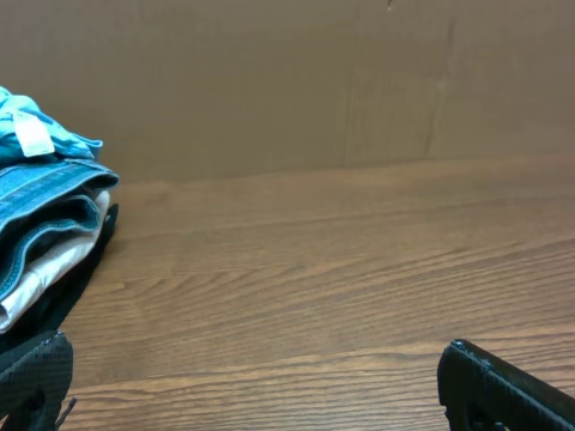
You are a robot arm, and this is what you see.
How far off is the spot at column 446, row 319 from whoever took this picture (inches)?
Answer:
I'd estimate 13.8 inches.
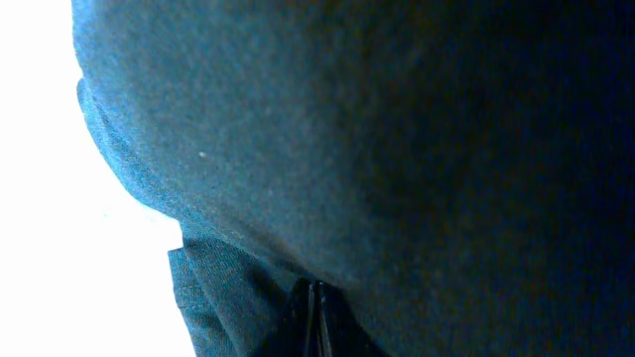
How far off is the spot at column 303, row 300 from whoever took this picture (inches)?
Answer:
I'd estimate 3.0 inches.
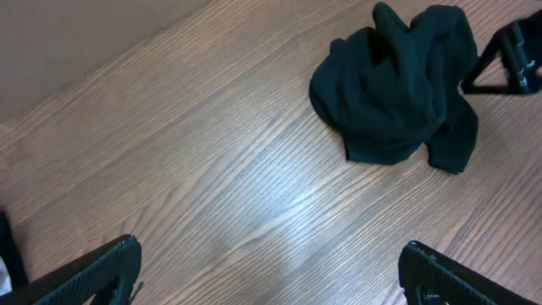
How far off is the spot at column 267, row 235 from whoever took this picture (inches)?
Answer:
I'd estimate 14.9 inches.
